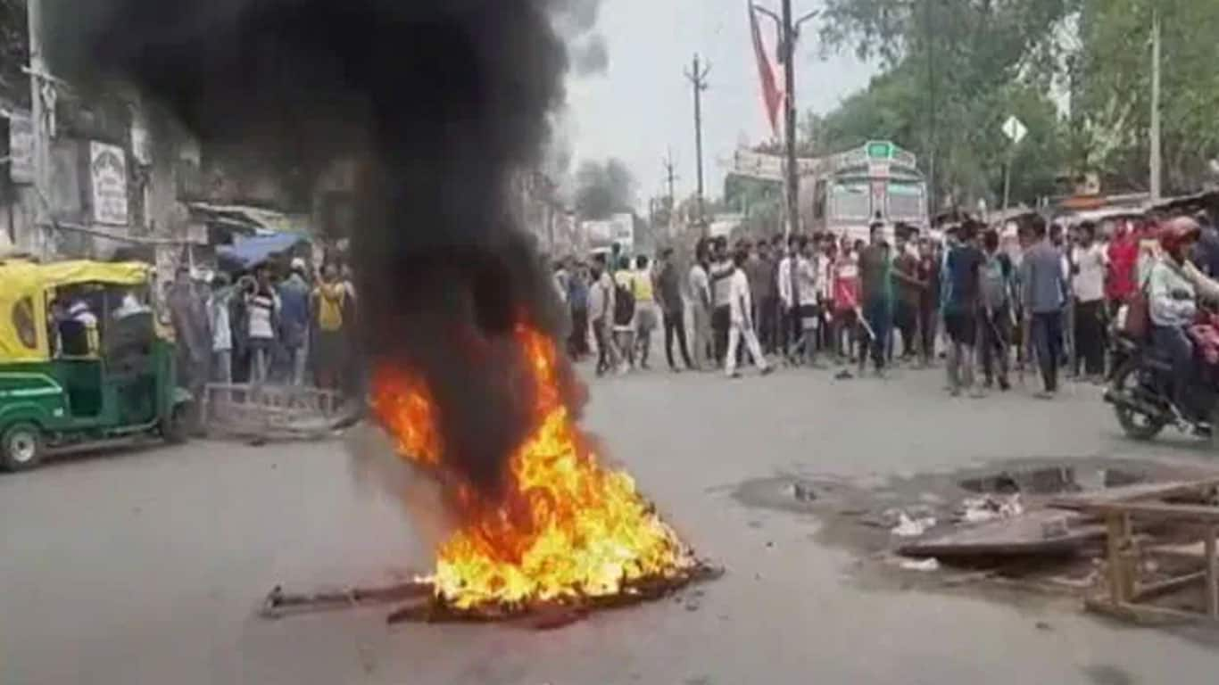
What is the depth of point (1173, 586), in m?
5.875
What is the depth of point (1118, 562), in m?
5.723
